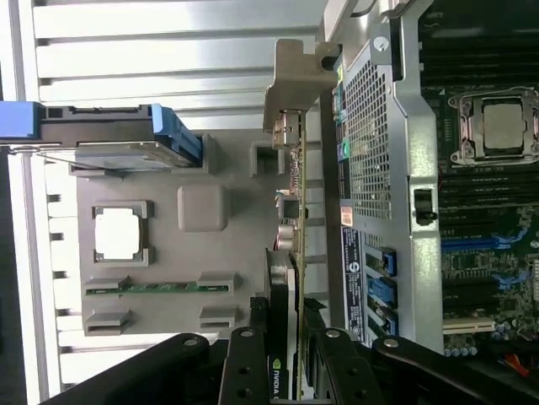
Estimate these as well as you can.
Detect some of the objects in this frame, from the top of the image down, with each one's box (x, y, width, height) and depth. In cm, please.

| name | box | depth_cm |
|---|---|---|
| metal computer case | [341, 0, 101, 351] | 20.1 |
| green motherboard | [424, 87, 115, 268] | 33.5 |

